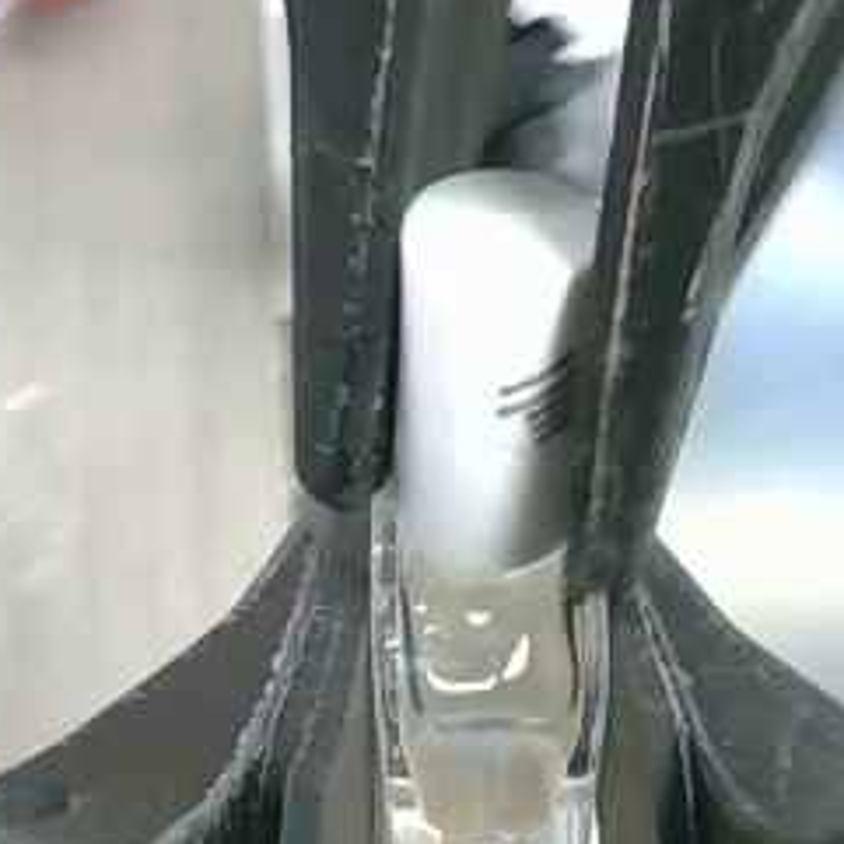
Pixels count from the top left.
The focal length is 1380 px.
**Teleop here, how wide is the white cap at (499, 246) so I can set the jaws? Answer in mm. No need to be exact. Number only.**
13

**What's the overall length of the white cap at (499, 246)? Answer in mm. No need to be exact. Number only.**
34

